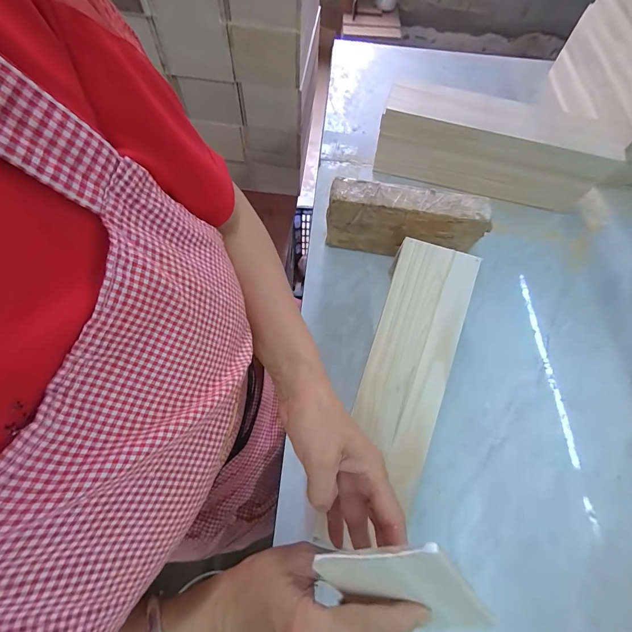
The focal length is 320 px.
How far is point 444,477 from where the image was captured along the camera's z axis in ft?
1.21

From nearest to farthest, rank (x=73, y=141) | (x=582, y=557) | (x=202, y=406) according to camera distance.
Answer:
(x=73, y=141)
(x=202, y=406)
(x=582, y=557)

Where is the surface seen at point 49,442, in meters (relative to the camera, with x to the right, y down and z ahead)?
(-0.120, 0.057, 0.146)

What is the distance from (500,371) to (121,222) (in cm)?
44.5

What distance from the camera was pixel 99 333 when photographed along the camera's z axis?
6.22 inches

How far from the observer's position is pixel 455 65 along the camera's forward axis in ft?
2.49

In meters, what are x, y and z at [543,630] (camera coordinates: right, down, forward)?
(0.219, 0.303, 0.312)

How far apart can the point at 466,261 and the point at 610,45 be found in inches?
23.40

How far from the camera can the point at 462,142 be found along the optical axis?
49.3cm

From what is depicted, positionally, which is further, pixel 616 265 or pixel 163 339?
pixel 616 265

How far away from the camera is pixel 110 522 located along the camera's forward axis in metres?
0.17

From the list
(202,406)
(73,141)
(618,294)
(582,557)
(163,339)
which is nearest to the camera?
(73,141)

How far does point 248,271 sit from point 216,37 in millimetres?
531

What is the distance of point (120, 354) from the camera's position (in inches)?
6.80

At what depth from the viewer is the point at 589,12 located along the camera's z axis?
62.3cm

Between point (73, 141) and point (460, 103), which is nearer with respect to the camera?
point (73, 141)

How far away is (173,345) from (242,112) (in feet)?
2.15

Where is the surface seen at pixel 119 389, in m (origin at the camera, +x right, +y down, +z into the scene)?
(-0.105, 0.040, 0.174)

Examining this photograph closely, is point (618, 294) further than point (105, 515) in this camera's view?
Yes

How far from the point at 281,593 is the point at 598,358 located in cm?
47.8

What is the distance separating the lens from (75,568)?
0.505 feet

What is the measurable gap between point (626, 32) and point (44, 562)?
3.179ft

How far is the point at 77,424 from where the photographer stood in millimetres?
156
